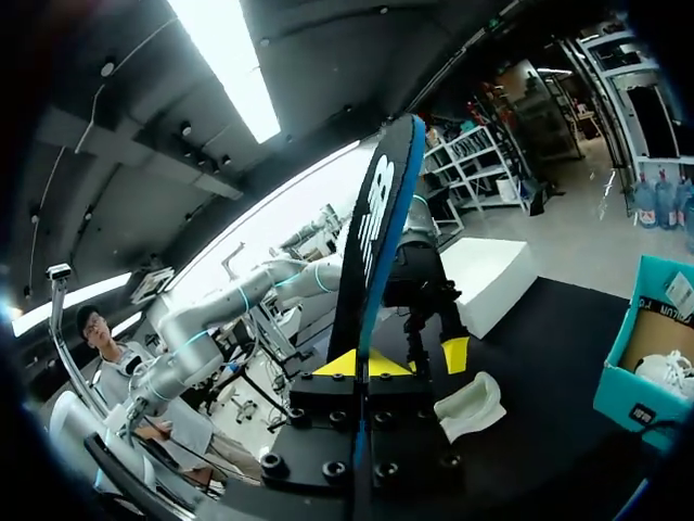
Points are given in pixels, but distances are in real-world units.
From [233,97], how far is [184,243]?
4.571 meters

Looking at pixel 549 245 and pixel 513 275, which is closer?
pixel 513 275

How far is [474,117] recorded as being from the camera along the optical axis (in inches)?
95.28

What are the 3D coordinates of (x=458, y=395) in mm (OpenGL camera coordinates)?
(193, -262, -384)

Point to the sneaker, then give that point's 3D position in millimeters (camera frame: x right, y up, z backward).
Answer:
(468, 407), at (221, -294, -375)

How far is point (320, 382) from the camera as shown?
8.0 cm

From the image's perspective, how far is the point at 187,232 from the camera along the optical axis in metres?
4.154

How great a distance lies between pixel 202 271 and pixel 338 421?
18.911 feet

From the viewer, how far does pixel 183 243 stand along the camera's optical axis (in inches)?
164.34

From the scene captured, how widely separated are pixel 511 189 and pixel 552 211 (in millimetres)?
791

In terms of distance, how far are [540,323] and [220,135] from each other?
385.3 centimetres

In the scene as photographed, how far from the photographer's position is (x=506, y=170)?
2606 millimetres

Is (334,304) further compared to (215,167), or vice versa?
(215,167)

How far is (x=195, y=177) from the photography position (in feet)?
7.755

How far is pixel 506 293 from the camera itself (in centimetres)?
57.0

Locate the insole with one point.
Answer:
[374, 240]

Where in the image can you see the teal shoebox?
(651, 370)

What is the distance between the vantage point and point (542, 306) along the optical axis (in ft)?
1.640

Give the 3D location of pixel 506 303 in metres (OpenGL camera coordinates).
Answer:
(0.428, -0.108, -0.578)

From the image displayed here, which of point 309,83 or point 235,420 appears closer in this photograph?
point 235,420
